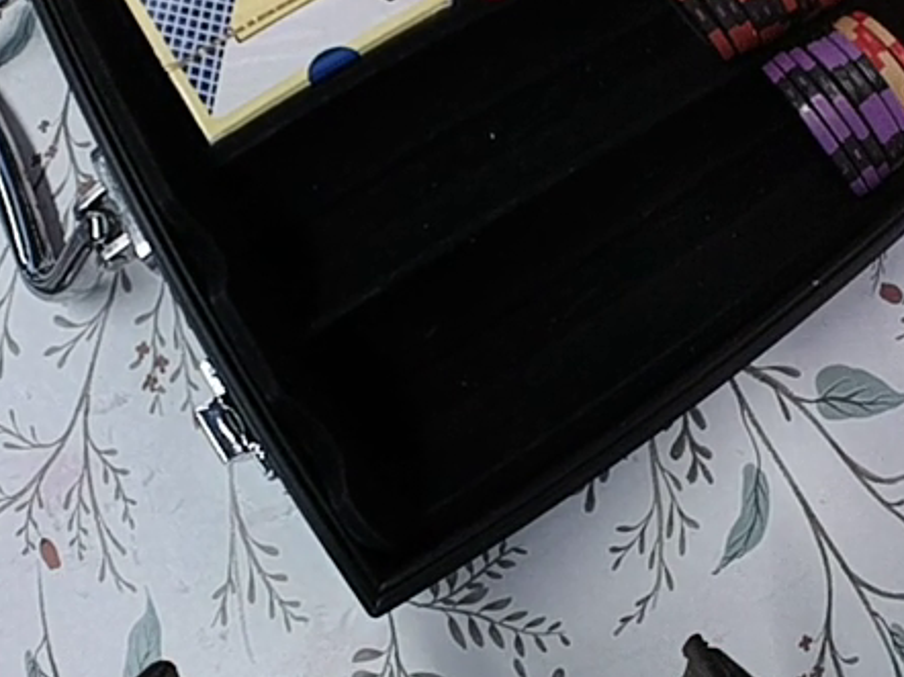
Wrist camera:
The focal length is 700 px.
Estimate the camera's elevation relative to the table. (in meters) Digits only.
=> 0.160
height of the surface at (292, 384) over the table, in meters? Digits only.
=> 0.033
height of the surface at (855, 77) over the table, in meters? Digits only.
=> 0.041
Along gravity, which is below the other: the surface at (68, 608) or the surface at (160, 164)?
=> surface at (68, 608)
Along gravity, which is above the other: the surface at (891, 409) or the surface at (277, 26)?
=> surface at (277, 26)
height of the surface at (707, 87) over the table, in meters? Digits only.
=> 0.024
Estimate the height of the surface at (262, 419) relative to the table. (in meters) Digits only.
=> 0.031
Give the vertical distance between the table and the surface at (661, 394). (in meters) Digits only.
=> 0.032
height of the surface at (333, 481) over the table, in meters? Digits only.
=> 0.034
